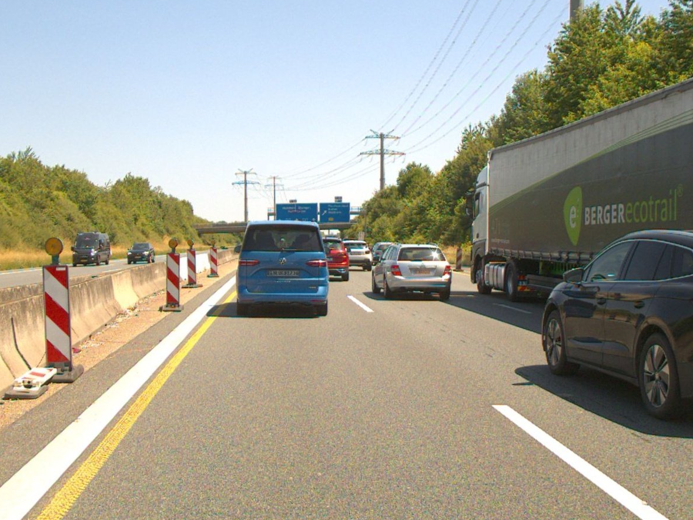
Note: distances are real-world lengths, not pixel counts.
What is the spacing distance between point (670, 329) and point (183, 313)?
12.7 meters

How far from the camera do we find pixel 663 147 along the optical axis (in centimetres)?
1591

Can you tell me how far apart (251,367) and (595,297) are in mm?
4086

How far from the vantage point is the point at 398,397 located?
9.36 metres

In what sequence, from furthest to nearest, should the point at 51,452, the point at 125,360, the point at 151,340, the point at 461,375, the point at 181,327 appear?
the point at 181,327, the point at 151,340, the point at 125,360, the point at 461,375, the point at 51,452

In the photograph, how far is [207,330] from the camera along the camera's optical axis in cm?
1593

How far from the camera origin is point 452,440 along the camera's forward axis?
7.41 m

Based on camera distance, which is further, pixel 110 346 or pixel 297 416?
pixel 110 346

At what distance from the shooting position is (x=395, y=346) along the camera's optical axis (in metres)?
14.0

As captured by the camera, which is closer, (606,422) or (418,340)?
(606,422)

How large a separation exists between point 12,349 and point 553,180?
1442cm

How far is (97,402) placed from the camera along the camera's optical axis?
8811 millimetres

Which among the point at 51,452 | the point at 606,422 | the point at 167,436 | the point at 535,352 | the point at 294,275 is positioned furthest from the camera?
the point at 294,275

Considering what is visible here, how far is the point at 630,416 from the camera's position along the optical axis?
855cm

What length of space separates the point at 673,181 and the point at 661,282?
7.23m

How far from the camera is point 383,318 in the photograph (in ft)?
61.7

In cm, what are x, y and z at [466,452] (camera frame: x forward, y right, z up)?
(695, 86, -132)

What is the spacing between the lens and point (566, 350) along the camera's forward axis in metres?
11.1

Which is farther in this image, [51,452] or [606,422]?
[606,422]

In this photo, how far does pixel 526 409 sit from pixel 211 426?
9.82 feet

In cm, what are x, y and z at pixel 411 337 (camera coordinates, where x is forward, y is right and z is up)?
(1530, 103, -117)

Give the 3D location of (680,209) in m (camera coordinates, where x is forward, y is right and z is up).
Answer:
(15.14, 5.23, 0.76)

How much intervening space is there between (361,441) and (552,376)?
4.19 meters
